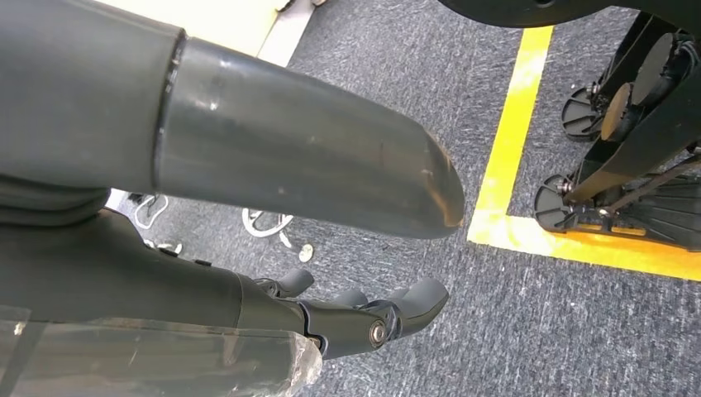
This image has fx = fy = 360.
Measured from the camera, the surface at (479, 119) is 0.678 m away.
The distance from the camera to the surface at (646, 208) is 0.441 m.
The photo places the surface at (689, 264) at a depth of 0.425 m.
